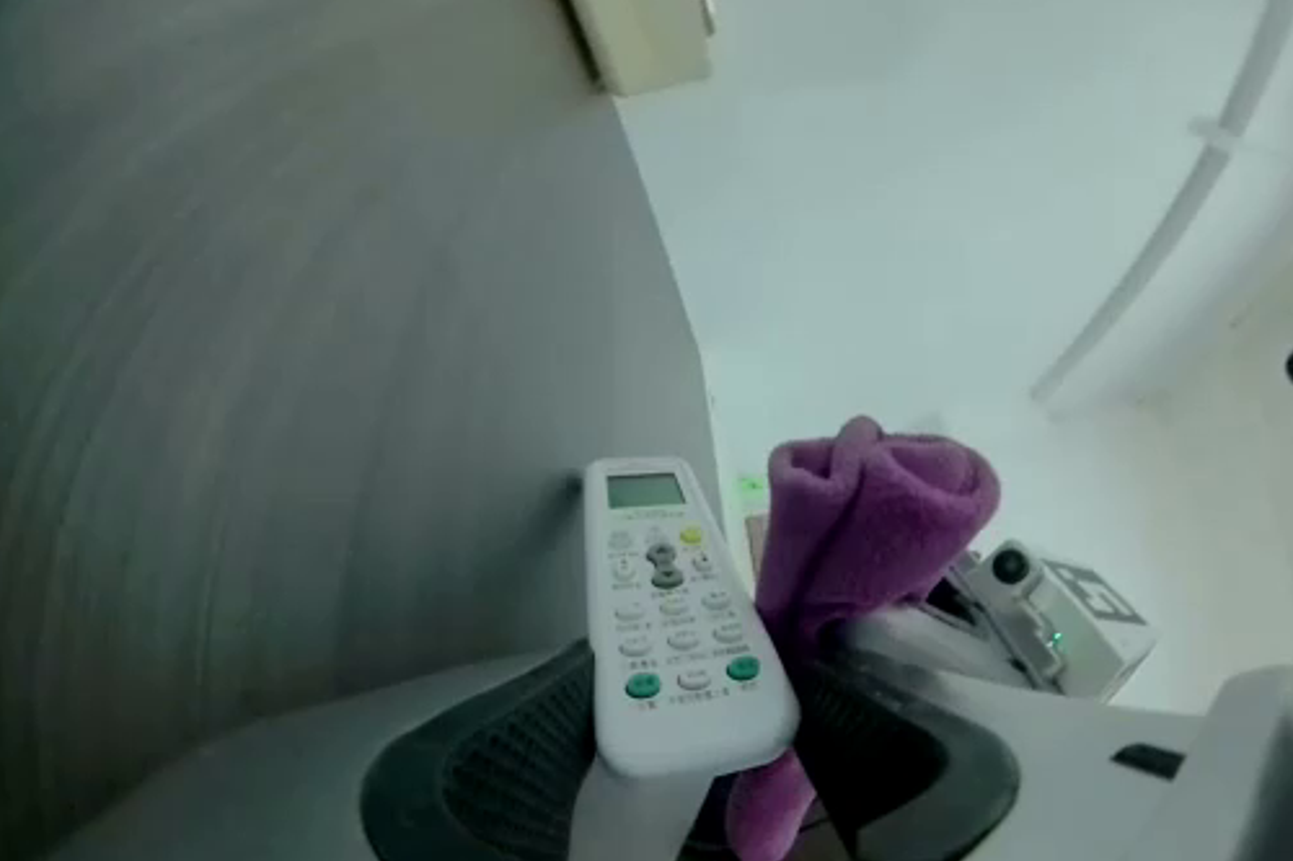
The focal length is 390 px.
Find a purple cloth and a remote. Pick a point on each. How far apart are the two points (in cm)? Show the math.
Purple cloth: at (872, 510), depth: about 7.6 cm
Remote: at (689, 673), depth: about 8.5 cm
Offset in the image plane: about 5.5 cm
Depth offset = 8.5 - 7.6 = 0.9 cm
Total distance = sqrt(offset in the image plane^2 + depth offset^2) = sqrt(5.5^2 + 0.9^2) = 5.6 cm
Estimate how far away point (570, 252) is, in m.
0.21
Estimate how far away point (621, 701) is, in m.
0.08
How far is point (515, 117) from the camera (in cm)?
15.4
